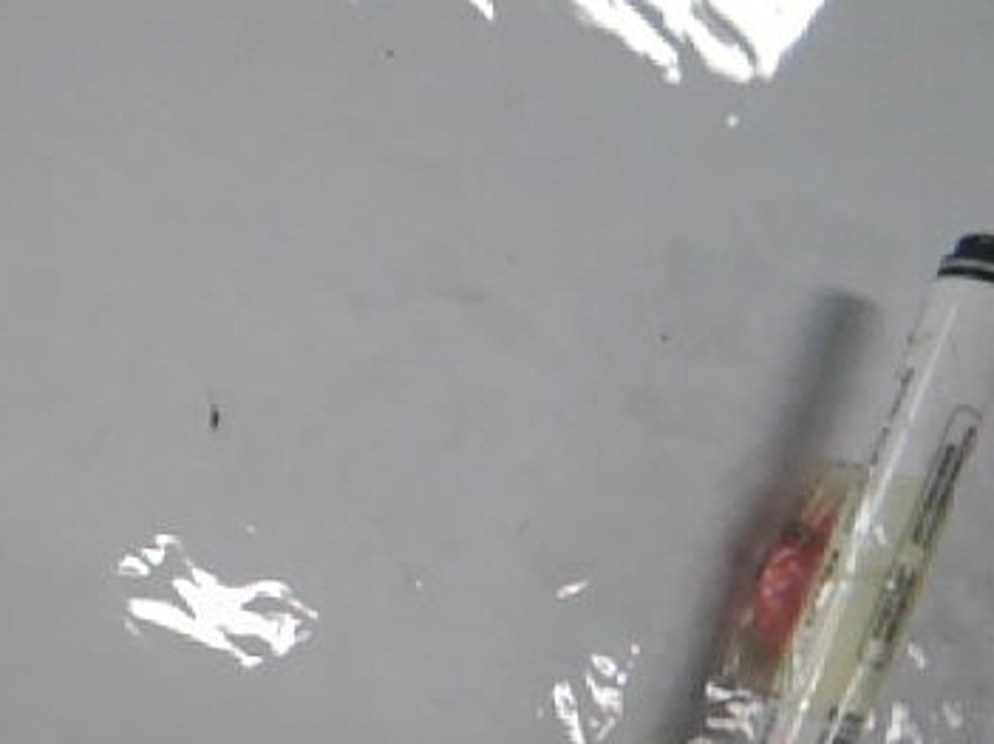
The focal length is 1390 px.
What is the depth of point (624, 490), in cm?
24.0
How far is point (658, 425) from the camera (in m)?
0.24
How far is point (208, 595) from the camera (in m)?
0.21
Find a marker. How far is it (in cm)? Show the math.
Pixel: (870, 572)
Edges: (803, 611), (895, 647)
Span in pixels = √((895 − 803)² + (647 − 611)²) = 99 px
True span ≈ 1.6 cm
Depth = focal length × true span / span in pixels = 1390 × 1.6 / 99 = 22.5 cm
